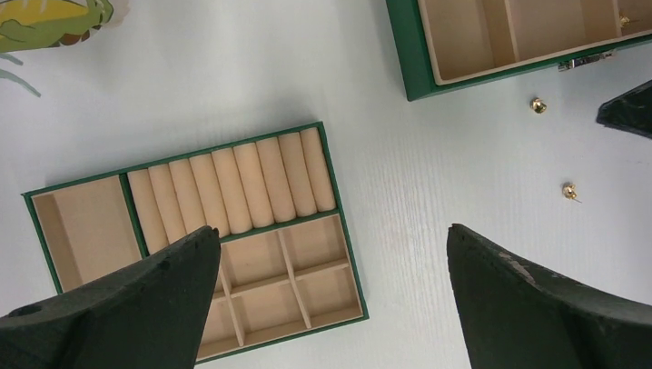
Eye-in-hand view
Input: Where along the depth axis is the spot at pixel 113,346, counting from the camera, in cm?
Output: Roughly 7.9 cm
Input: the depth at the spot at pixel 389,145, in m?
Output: Roughly 0.311 m
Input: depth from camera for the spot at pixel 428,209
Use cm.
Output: Roughly 31.8 cm
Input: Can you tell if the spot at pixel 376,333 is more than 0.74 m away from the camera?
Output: No
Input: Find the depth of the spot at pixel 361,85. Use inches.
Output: Roughly 12.0 in
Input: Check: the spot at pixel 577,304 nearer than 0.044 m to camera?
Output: No
